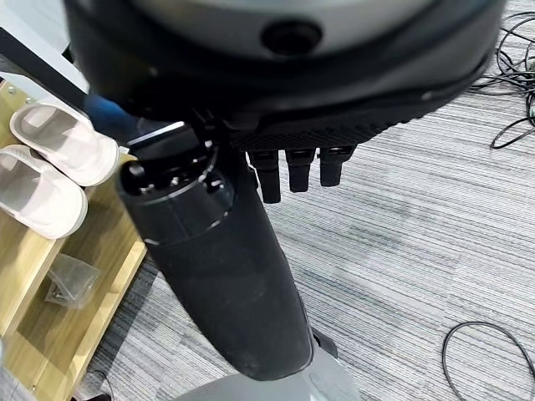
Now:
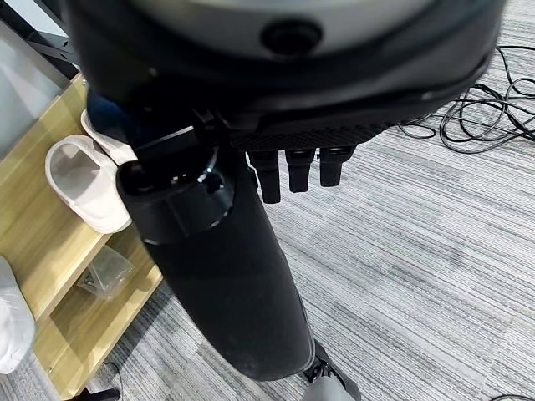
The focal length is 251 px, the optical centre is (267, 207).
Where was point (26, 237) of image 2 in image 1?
out of view
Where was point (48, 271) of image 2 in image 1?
[6, 288]
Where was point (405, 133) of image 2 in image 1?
hidden
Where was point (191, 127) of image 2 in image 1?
on the gripper
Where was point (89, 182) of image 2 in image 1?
[31, 191]
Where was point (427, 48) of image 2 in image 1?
on the gripper
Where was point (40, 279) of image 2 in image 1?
out of view
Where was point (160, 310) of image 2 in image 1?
[138, 310]
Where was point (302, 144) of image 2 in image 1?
on the gripper
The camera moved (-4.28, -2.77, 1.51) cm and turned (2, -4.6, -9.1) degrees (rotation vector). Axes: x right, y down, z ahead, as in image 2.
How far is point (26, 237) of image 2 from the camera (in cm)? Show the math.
Match in image 1: out of view, so can't triangulate
Depth ~ 42.1 cm
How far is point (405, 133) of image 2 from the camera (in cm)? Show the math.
Match in image 1: hidden, so can't triangulate
Depth ~ 64.9 cm
